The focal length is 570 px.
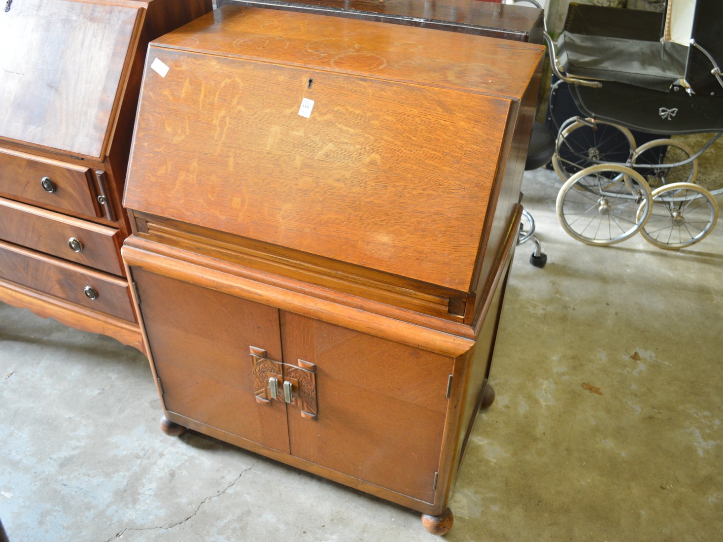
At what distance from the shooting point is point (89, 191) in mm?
1491

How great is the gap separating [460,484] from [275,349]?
0.77 meters

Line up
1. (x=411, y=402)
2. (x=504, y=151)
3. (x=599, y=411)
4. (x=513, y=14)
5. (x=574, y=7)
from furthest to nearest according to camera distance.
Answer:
(x=574, y=7) → (x=599, y=411) → (x=513, y=14) → (x=411, y=402) → (x=504, y=151)

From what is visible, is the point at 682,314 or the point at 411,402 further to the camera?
the point at 682,314

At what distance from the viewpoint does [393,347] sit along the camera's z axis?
4.18ft

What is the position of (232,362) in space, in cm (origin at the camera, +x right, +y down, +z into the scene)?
(-35, 25, 153)

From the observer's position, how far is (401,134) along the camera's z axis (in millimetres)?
1157

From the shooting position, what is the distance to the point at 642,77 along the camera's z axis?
8.34 feet

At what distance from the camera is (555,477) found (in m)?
1.80

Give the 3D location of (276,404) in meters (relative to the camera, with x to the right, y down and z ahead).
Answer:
(-0.23, 0.36, 1.55)

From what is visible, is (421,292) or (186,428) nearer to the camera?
(421,292)

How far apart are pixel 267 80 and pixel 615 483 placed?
5.12 ft

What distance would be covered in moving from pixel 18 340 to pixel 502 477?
187 centimetres

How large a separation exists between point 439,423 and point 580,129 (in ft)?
8.33

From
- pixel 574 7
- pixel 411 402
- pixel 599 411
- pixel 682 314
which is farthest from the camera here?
pixel 574 7

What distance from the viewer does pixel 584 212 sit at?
3.18m

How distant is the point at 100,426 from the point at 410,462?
3.57ft

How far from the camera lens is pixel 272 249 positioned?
4.21 ft

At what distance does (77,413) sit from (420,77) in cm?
160

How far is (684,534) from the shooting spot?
5.46 ft

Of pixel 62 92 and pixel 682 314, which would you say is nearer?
pixel 62 92

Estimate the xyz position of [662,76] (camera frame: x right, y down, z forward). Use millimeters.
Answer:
(1299, -841, 2516)

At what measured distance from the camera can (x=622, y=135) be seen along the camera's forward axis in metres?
3.31
